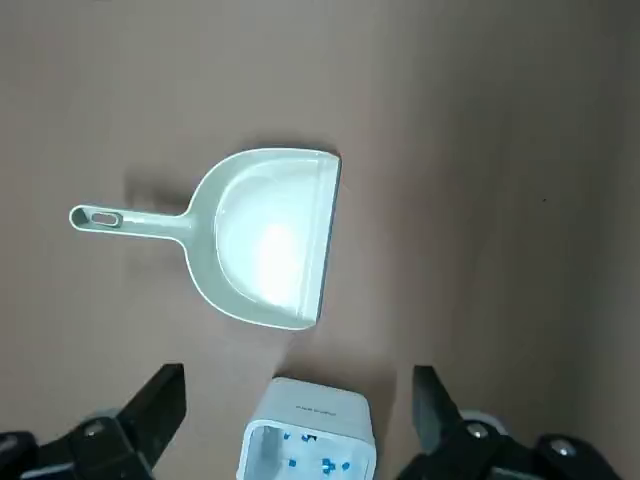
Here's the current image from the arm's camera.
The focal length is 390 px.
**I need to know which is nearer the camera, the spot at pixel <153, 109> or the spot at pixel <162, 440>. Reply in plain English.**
That's the spot at pixel <162, 440>.

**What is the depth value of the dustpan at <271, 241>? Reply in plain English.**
I'd estimate 520 mm.

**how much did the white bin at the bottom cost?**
Can't tell from a photo

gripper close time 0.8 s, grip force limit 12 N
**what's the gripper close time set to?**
0.8 s

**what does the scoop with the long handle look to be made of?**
Plastic, by the look of it

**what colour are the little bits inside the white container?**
Blue

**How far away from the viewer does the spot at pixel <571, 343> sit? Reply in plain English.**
It's 514 mm away.

